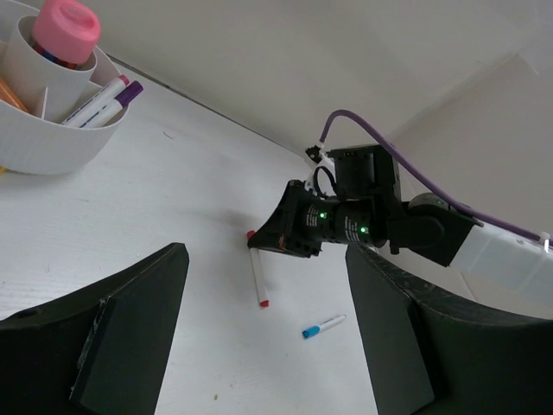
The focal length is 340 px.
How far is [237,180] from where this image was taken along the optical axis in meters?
0.592

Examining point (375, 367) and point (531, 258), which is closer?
point (375, 367)

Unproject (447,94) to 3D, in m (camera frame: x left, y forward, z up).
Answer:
(-0.423, 0.844, 0.296)

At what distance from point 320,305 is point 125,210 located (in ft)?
1.136

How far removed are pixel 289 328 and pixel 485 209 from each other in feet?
1.895

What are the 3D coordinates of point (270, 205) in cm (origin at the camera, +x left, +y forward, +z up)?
(1.7, 62.8, 1.3)

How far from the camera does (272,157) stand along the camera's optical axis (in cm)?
73.9

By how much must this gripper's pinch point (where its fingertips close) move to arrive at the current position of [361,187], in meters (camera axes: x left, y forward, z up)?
(-0.100, 0.235, 0.045)

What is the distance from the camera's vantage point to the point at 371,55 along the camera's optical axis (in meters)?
0.684

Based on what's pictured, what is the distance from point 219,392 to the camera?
14.05 inches

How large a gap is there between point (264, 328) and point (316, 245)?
13.4cm

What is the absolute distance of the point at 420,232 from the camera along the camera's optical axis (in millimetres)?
355

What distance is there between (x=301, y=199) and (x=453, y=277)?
55.5 centimetres

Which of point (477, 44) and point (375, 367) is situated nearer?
point (375, 367)

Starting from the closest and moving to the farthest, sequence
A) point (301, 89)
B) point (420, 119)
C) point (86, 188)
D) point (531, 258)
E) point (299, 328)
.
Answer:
point (531, 258) < point (86, 188) < point (299, 328) < point (301, 89) < point (420, 119)

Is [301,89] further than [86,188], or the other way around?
[301,89]

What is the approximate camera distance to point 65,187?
35.6 cm

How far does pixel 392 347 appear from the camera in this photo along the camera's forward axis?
3.60 inches

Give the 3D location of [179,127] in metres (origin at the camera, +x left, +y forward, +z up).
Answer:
(0.164, 0.553, 0.139)

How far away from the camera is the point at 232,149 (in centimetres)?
63.8

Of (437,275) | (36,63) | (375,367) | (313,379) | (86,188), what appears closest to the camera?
(375,367)

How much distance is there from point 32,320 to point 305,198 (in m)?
0.401

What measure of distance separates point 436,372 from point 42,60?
35.3cm

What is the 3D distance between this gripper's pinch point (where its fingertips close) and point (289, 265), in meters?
0.425

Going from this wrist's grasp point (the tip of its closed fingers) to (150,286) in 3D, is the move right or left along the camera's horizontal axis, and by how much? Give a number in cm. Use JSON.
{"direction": "left", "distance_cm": 3.5}

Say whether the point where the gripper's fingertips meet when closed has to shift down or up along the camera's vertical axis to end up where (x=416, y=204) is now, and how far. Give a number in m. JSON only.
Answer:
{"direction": "up", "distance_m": 0.025}

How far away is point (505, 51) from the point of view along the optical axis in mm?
765
